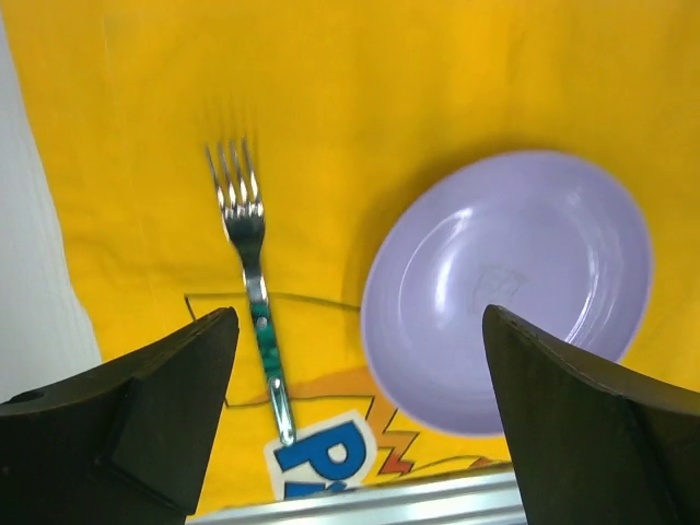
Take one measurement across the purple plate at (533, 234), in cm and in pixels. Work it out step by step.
Physical size ≈ 19.5 cm
Edge pixels: (371, 367), (636, 205)
Apparent size = √((636 - 371)² + (367 - 205)²) = 311 px
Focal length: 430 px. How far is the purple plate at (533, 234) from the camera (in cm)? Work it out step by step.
Distance = focal length × physical size / apparent size = 430 × 19.5 / 311 = 27.0 cm
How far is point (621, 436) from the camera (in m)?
0.070
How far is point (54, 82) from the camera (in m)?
0.216
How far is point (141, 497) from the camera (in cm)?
8.6
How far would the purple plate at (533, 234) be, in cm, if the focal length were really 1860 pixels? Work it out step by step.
Distance = focal length × physical size / apparent size = 1860 × 19.5 / 311 = 116.6 cm
